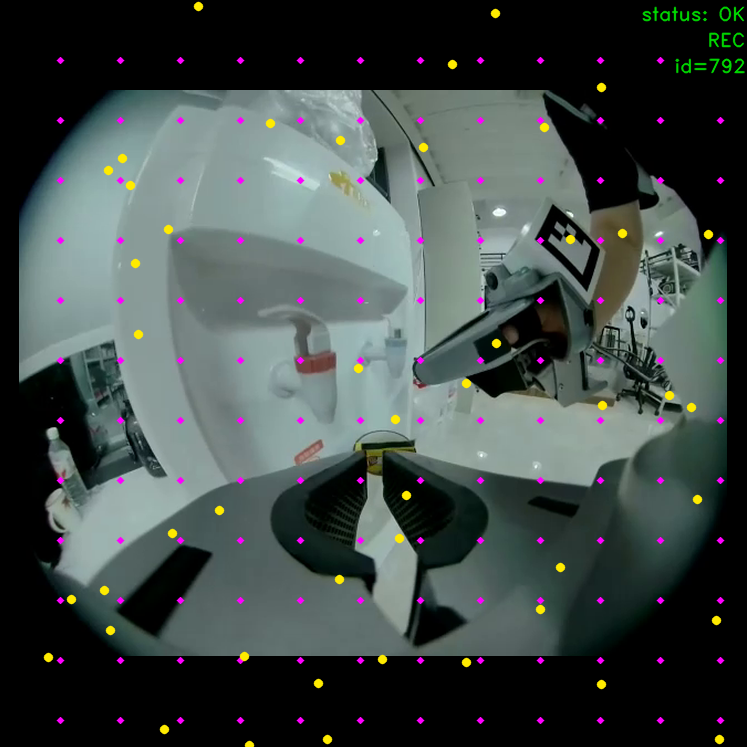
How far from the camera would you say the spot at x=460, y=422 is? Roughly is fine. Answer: I'd say 118cm.
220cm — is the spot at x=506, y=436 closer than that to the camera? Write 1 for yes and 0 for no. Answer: 1
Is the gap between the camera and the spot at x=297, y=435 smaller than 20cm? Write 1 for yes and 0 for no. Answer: 1
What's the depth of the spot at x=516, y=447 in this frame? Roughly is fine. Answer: Maybe 84cm.
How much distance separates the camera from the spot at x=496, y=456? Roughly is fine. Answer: Around 80cm.
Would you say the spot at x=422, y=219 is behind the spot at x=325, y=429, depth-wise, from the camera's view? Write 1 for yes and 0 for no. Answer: 1
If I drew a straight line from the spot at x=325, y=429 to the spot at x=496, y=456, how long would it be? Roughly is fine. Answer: roughly 111cm
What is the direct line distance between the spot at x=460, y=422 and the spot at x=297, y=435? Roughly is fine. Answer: Straight line: 133cm.
